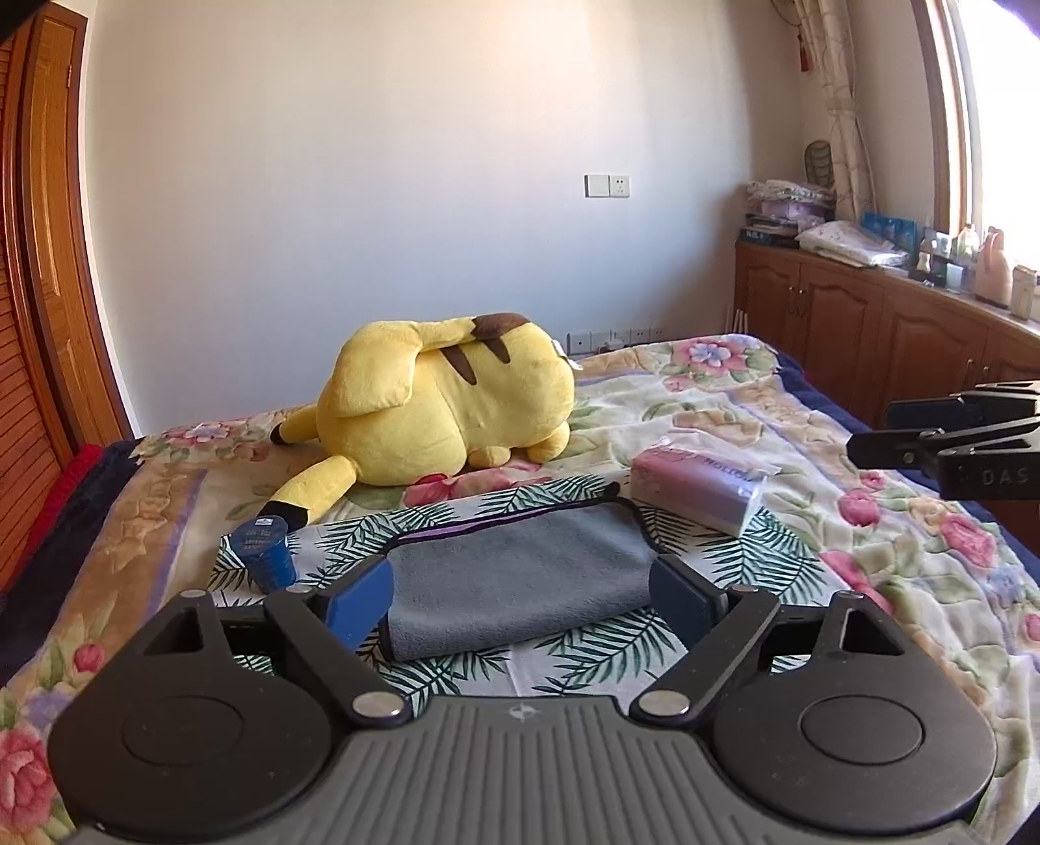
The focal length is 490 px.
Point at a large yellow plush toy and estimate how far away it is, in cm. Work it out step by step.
Location: (416, 400)
Opposite edges: (385, 321), (426, 475)
Span in the image = √((426 - 385)² + (475 - 321)²) = 159 px
Real span ≈ 22.2 cm
Distance = focal length · real span / span in the image = 490 · 22.2 / 159 = 68.4 cm
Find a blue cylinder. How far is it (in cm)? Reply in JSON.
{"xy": [258, 541], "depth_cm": 43.8}
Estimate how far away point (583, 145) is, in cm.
143.4
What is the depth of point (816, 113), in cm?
136.9
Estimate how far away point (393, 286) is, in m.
1.53
